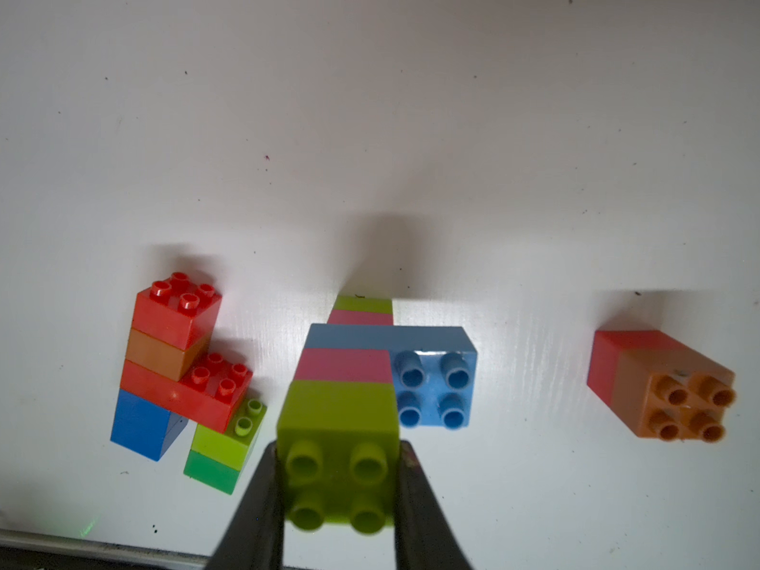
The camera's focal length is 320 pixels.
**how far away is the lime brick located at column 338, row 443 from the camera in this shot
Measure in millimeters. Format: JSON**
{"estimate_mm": 78}

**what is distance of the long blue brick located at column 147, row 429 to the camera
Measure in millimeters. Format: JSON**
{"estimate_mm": 187}

